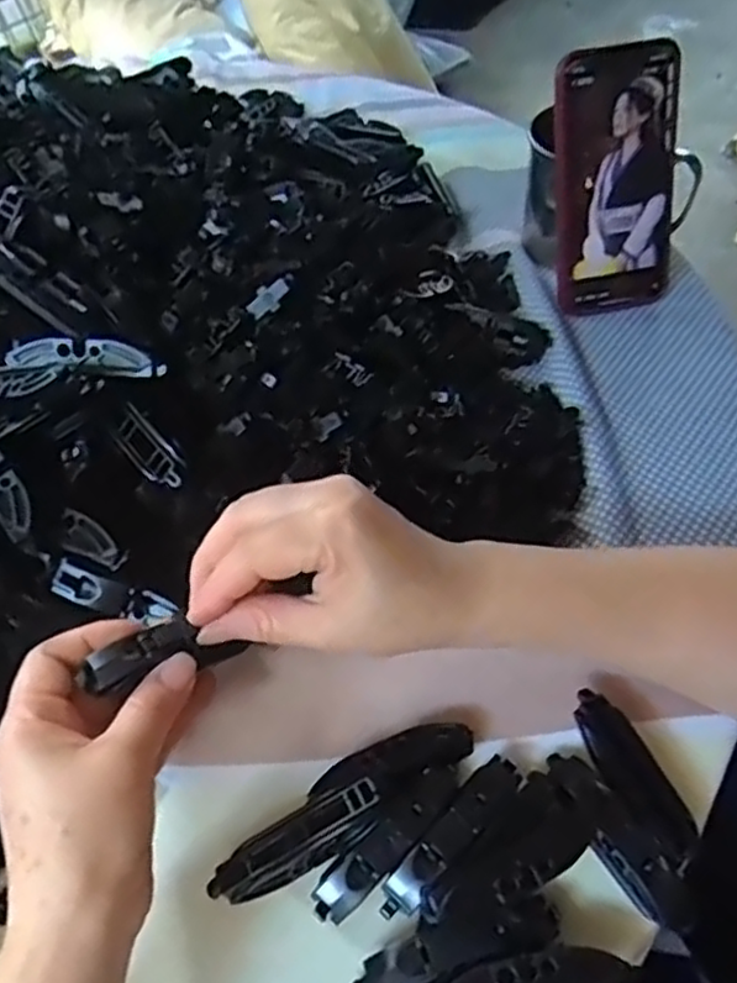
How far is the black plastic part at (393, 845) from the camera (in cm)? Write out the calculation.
Opposite edges: (454, 766), (319, 918)
Physical size parallel to the image plane: about 8.5 cm
Size in the image = sqrt((454 - 319)^2 + (918 - 766)^2) = 203 px
Focal length: about 810 px
Distance from the camera = focal length * physical size / size in the image = 810 * 8.5 / 203 = 33.9 cm
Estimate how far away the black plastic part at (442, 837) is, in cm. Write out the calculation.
Opposite edges: (511, 763), (382, 916)
Physical size parallel to the image plane: about 8.4 cm
Size in the image = sqrt((511 - 382)^2 + (916 - 763)^2) = 200 px
Distance from the camera = focal length * physical size / size in the image = 810 * 8.4 / 200 = 34.0 cm
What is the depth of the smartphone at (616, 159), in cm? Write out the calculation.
Opposite edges: (616, 45), (616, 309)
Physical size parallel to the image plane: about 16.8 cm
Size in the image = 309 - 45 = 264 px
Distance from the camera = focal length * physical size / size in the image = 810 * 16.8 / 264 = 51.5 cm
